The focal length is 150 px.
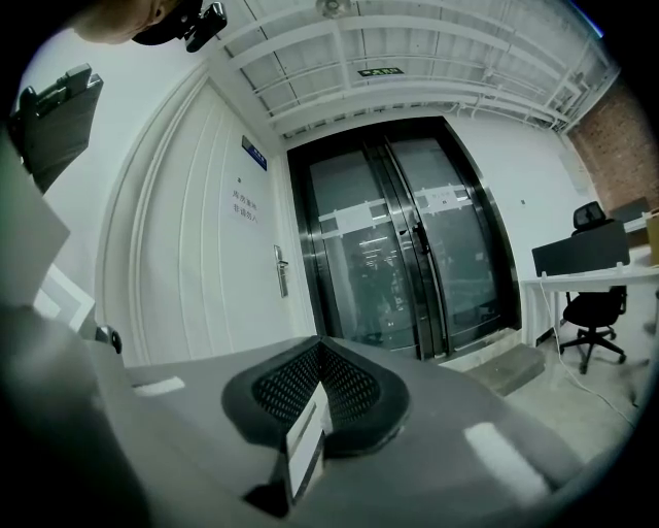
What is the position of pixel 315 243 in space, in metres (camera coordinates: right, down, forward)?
(-0.113, -0.154, 1.439)

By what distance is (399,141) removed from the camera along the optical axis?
134.6cm

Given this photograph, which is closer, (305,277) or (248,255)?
(248,255)

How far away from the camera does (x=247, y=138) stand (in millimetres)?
823

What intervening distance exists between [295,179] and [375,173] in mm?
804

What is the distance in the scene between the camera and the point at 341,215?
1416 millimetres

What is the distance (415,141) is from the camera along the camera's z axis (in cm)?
130.7

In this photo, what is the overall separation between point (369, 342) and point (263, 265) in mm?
1092

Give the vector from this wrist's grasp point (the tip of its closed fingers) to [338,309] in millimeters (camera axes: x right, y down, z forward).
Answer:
(101, 385, 1223)

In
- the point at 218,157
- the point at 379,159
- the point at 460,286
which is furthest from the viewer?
the point at 379,159

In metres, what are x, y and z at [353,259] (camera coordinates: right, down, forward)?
(0.229, -0.009, 1.348)

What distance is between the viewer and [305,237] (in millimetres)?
1337

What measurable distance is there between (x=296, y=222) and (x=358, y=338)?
3.850ft

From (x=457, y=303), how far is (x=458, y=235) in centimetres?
60.1

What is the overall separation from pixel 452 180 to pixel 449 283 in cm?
100.3

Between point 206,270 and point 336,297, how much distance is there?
105.6cm

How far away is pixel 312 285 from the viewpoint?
4.202ft

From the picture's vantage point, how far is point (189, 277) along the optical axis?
0.393 metres

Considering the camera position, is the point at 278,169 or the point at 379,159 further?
the point at 379,159

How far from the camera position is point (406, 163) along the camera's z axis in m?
1.310

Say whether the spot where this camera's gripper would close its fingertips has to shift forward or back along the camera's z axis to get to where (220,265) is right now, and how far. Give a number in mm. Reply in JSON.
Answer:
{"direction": "forward", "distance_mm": 424}

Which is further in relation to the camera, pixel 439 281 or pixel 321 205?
pixel 321 205

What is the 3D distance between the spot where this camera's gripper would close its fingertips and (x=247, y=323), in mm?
626

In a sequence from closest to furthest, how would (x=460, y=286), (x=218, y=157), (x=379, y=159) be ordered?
(x=218, y=157) < (x=460, y=286) < (x=379, y=159)

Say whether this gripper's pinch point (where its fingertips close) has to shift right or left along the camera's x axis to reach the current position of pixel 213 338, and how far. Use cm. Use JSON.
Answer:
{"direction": "left", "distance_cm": 37.3}

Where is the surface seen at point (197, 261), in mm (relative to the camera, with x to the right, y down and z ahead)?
(-439, 4, 432)

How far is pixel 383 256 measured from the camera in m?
1.289
